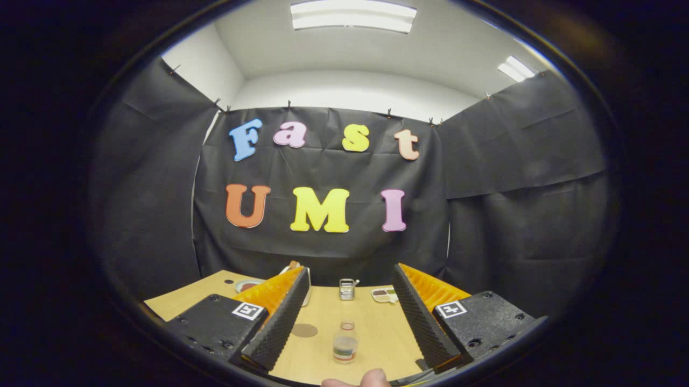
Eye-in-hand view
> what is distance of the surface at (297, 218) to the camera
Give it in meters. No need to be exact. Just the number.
1.01
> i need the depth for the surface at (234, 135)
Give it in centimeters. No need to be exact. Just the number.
112
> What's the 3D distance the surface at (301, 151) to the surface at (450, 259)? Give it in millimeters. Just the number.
1329
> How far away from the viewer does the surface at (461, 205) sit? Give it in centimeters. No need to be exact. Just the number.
103
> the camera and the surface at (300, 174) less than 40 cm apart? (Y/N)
N.
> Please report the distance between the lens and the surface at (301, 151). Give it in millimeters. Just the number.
1138
